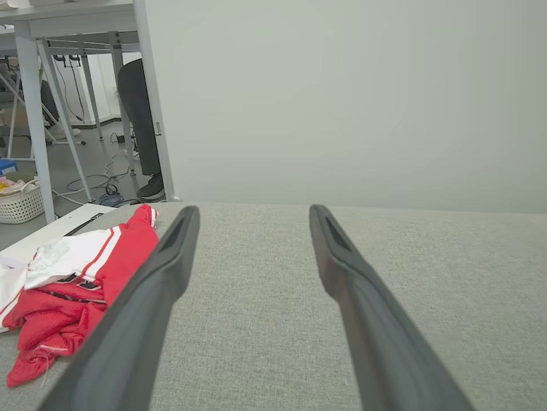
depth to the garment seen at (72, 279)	26 cm
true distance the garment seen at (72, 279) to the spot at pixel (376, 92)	63 cm
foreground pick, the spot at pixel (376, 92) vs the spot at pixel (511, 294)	The spot at pixel (511, 294)
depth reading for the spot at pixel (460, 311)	28 cm
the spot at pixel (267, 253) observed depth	36 cm
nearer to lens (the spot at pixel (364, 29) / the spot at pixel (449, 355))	The spot at pixel (449, 355)
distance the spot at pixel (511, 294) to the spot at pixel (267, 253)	26 cm
